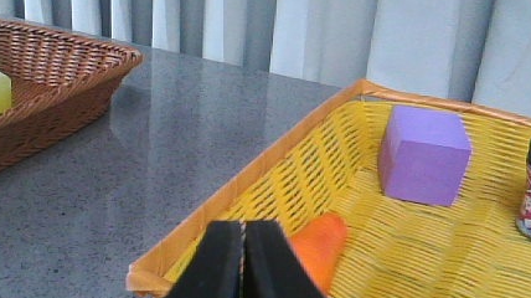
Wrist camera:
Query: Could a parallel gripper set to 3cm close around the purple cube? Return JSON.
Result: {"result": false}
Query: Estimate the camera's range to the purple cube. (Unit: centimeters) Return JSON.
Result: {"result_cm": 49.5}
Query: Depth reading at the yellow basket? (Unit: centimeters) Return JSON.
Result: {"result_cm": 44.0}
